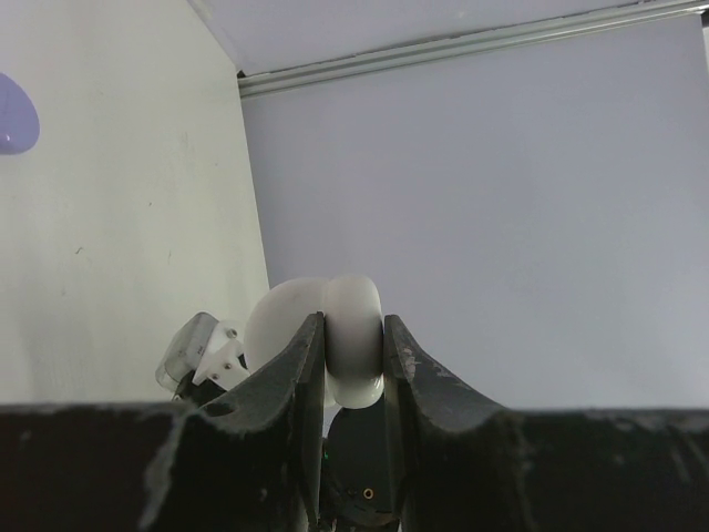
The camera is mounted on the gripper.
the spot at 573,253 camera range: 0.849m.
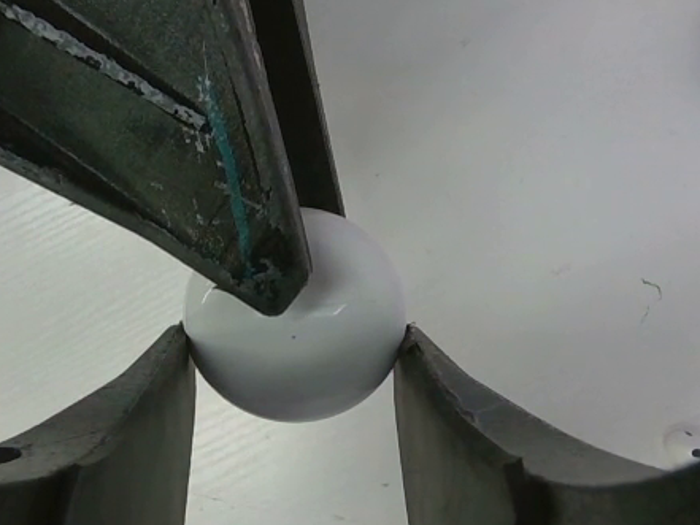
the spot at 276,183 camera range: 0.105m.
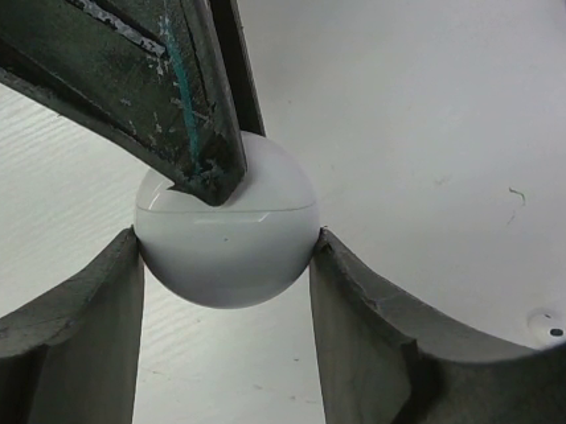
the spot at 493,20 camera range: 0.250m.
